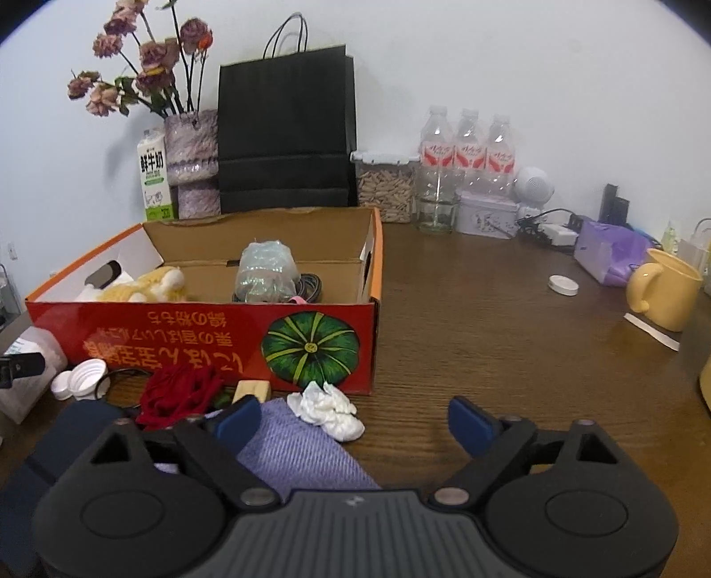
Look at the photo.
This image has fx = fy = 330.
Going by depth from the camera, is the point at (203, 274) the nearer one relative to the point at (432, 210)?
yes
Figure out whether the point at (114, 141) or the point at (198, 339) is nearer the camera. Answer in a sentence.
That's the point at (198, 339).
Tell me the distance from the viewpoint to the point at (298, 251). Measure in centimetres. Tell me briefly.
Depth: 41.1 cm.
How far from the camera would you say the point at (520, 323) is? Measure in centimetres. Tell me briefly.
30.1 cm or so.
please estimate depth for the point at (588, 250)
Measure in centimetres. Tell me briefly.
Close to 41.7 cm.
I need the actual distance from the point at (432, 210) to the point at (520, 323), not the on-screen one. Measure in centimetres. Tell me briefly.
Looks like 29.9 cm.
